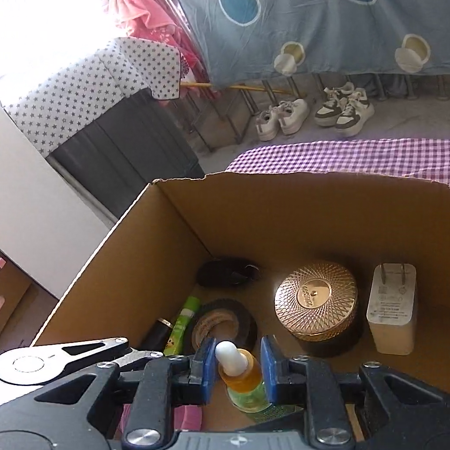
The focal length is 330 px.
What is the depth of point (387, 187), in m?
0.141
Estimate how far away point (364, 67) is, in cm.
105.8
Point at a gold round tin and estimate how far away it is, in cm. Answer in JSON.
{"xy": [317, 297], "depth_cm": 19.4}
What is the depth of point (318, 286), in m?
0.198
